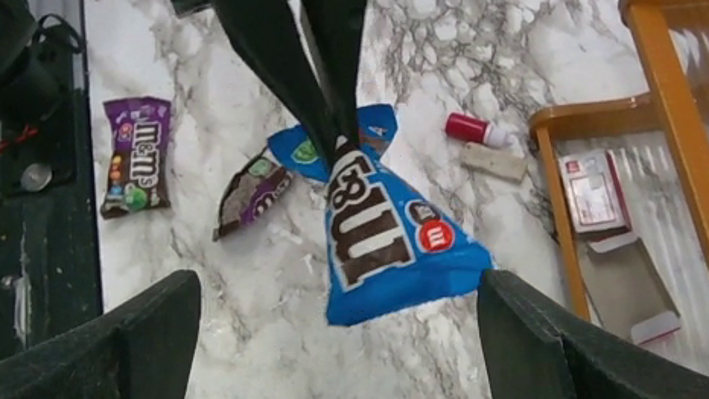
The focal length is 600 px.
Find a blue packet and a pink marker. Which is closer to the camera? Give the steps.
Blue packet: at (399, 256), depth ≈ 21.2 cm
Pink marker: at (470, 128), depth ≈ 51.0 cm
Depths: 21.2 < 51.0
Closer: blue packet
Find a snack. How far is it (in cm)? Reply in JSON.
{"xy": [139, 119], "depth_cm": 55.3}
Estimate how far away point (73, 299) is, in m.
0.502
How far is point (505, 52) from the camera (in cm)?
56.4
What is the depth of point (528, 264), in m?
0.472
